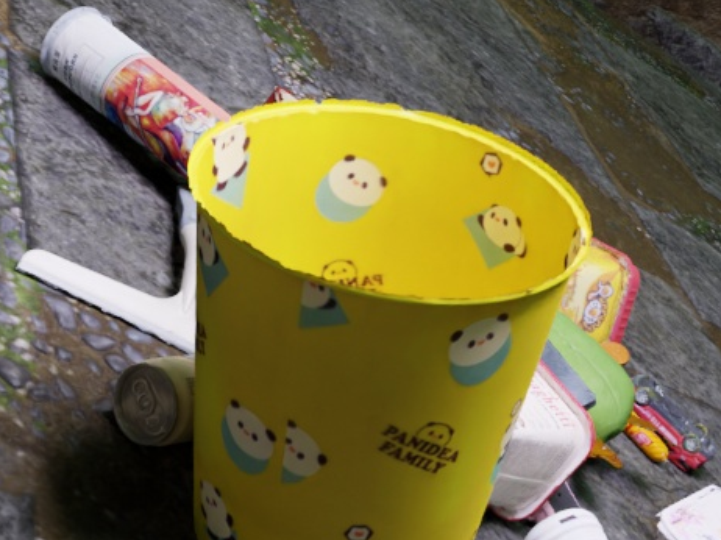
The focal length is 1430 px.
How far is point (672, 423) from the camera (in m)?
1.490
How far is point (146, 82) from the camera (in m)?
1.202
